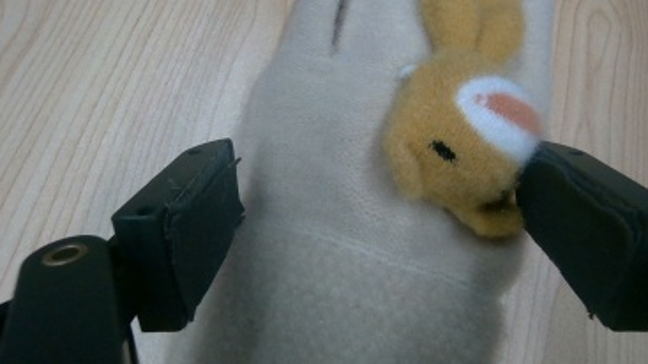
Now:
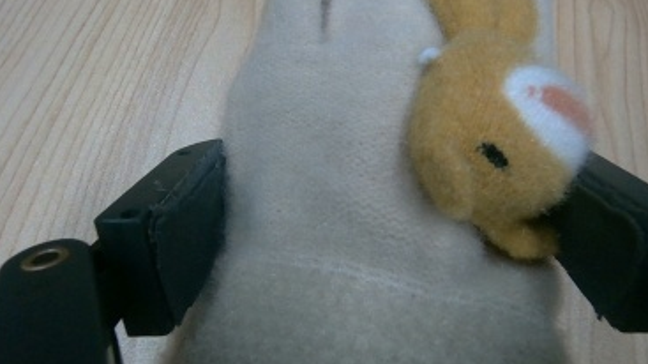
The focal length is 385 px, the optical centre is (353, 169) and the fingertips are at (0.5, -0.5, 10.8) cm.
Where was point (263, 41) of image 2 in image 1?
[285, 49]
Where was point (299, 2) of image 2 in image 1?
[316, 19]
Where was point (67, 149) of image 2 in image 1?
[128, 130]
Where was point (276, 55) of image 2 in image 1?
[293, 62]
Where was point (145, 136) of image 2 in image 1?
[192, 122]
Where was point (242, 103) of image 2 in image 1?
[262, 97]
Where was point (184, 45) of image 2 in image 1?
[224, 42]
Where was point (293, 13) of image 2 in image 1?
[311, 28]
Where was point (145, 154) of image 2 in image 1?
[192, 138]
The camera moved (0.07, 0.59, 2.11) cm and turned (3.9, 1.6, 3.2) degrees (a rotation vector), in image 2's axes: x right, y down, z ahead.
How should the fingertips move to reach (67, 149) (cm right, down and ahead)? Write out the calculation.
In image 1: (128, 130)
Lens distortion: small
With the camera's turn undone = (128, 130) rotated by (-3.9, -1.6, -3.2) degrees = (113, 169)
Parallax in x = 113 - 67 = 46 px
Pixels from centre = 113 - 353 = -240 px
Depth = (focal length × move right - pixels from centre × move ahead) / parallax = (385 × 0.07 - (-240) × 2.11) / 46 = (26.95 - (-506.4)) / 46 = 533.35 / 46 = 11.6 cm
Right of the camera = (x - centre x) × depth / focal length = (67 - 353) × 11.6 / 385 = -8.6 cm
Down from the camera = (y - centre y) × depth / focal length = (149 - 169) × 11.6 / 385 = -0.6 cm
Offset = (right, down, depth) - fingertips = (-8.6, -0.6, 11.6) - (0.5, -0.5, 10.8) = (-9.1, -0.1, 0.8) cm
Between the fingers? no
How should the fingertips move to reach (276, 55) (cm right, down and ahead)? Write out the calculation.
In image 1: (293, 62)
Lens distortion: small
With the camera's turn undone = (293, 62) rotated by (-3.9, -1.6, -3.2) degrees = (278, 93)
Parallax in y = 93 - 55 = 38 px
Pixels from centre = 93 - 169 = -76 px
Depth = (focal length × move down - pixels from centre × move ahead) / parallax = (385 × 0.59 - (-76) × 2.11) / 38 = (227.15 - (-160.36)) / 38 = 387.51 / 38 = 10.2 cm
Right of the camera = (x - centre x) × depth / focal length = (276 - 353) × 10.2 / 385 = -2.0 cm
Down from the camera = (y - centre y) × depth / focal length = (55 - 169) × 10.2 / 385 = -3.0 cm
Offset = (right, down, depth) - fingertips = (-2.0, -3.0, 10.2) - (0.5, -0.5, 10.8) = (-2.5, -2.5, -0.6) cm
Between the fingers? no
